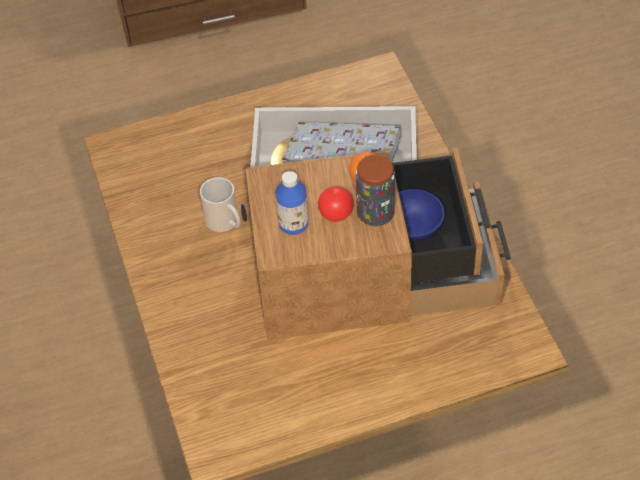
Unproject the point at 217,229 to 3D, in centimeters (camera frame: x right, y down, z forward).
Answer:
(-23.3, -2.4, 290.6)

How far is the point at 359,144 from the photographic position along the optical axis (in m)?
2.937

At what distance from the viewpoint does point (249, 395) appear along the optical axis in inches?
104.06

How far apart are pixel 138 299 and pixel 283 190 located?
1.639ft

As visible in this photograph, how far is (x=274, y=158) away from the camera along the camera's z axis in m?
3.019

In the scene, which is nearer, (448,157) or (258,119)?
(448,157)

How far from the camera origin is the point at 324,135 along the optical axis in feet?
9.788

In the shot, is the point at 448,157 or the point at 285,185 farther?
the point at 448,157

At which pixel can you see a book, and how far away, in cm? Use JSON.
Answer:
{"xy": [339, 140], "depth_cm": 295.9}

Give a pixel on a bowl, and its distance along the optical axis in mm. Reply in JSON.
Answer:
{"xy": [421, 213], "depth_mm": 2748}

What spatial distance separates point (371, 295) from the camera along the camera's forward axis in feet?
8.679

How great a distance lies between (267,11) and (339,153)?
1653mm

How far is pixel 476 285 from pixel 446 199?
21.2cm

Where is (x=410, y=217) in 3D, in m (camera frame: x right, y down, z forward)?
(0.194, -0.048, 2.746)

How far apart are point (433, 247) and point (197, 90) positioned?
1.774 metres

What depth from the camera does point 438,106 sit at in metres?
4.179

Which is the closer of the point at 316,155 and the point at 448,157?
the point at 448,157

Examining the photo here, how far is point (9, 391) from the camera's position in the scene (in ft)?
11.719

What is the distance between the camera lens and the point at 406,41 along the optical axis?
172.15 inches
